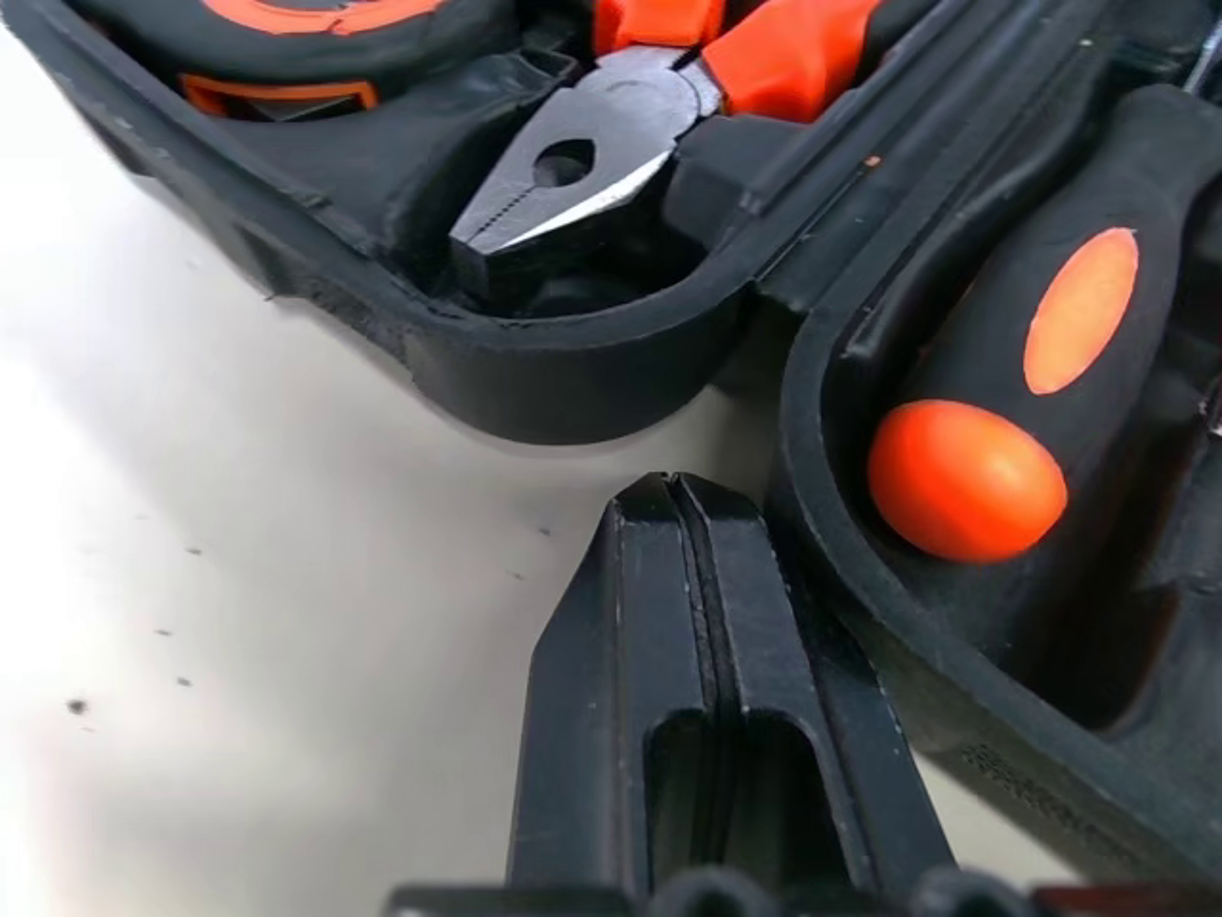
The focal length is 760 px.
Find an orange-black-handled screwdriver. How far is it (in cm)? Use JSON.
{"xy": [1020, 396], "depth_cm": 8.1}
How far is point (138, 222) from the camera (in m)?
0.12
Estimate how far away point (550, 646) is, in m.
0.07
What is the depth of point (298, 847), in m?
0.08
